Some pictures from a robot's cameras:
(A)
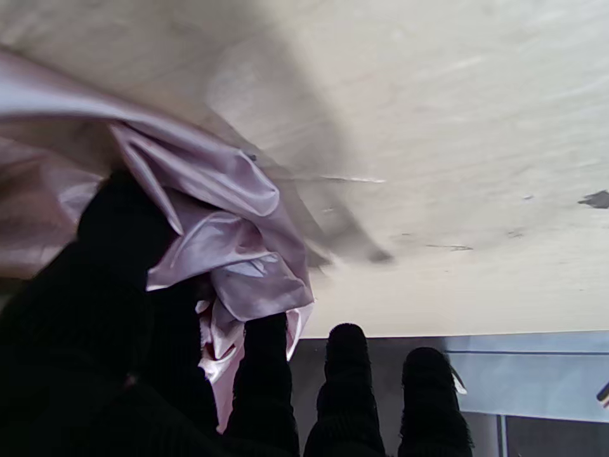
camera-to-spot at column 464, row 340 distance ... 38.5 cm
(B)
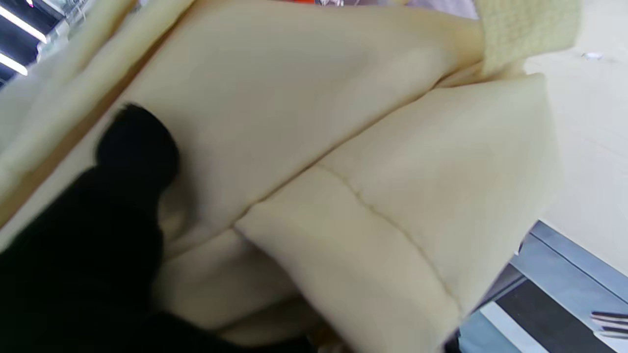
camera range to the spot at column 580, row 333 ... 36.7 cm
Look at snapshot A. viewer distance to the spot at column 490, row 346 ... 37.4 cm
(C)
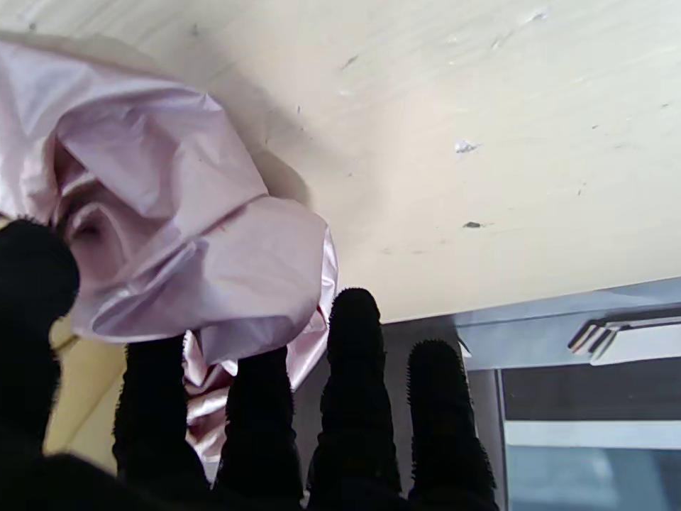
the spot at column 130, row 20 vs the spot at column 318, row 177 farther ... the spot at column 318, row 177
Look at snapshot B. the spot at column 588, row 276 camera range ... 37.9 cm
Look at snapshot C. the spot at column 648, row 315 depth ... 49.2 cm
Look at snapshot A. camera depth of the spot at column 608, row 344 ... 33.8 cm
